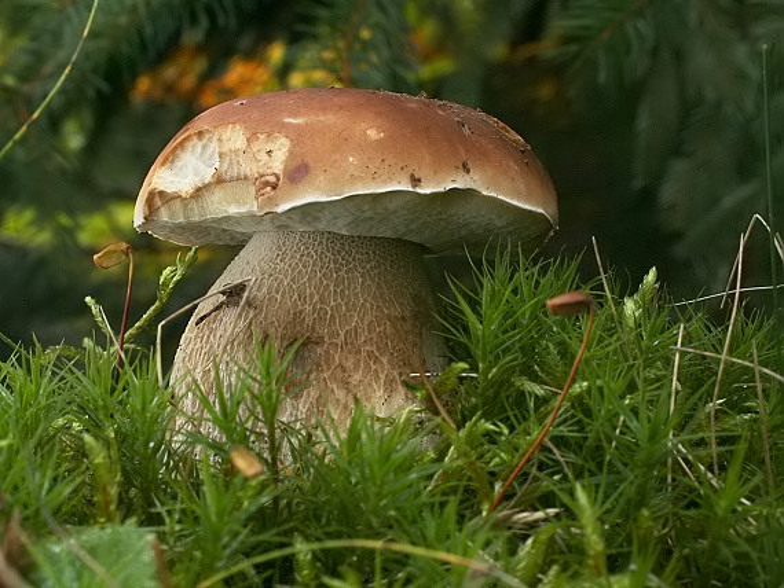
Please, the length of the brown mushroom cap?
1. 5 cm
2. 9 cm
2.
is the mushroom located at [336, 232] over 5 cm wide
1. Yes
2. No
1.
Please work out how wide the mushroom stem is.
1. 4 cm
2. 6 cm
3. 14 cm
4. 9 cm
2.
How far apart, point to point, are the dry grass blade located at [725, 352] and the brown mushroom cap located at [348, 172]?
1. 18 cm
2. 9 cm
3. 5 cm
2.
Find the depth of the mushroom located at [336, 232].
1. 17 cm
2. 31 cm
3. 9 cm
2.
